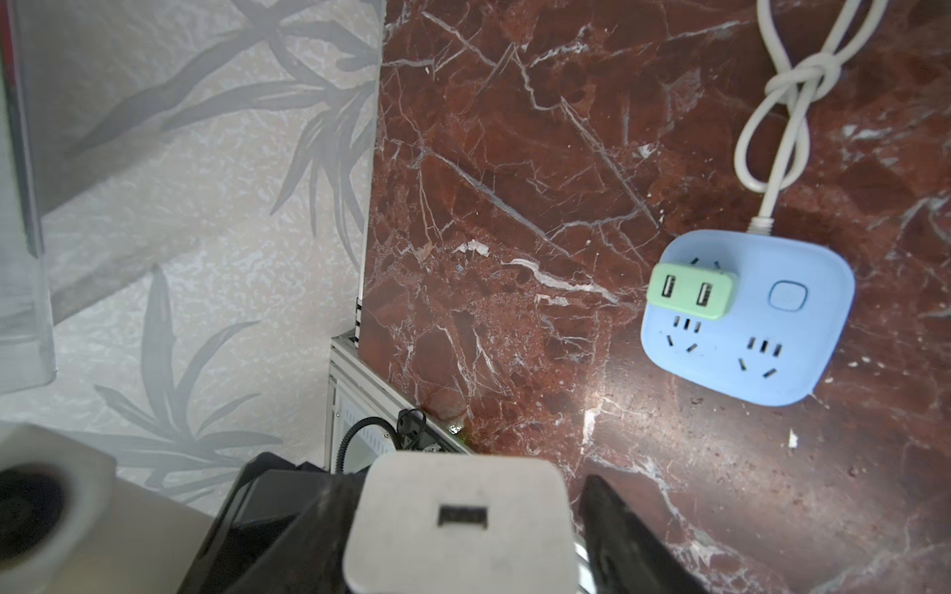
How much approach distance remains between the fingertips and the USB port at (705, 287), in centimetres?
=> 11.0 cm
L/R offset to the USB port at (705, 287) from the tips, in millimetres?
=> 140 mm to the right
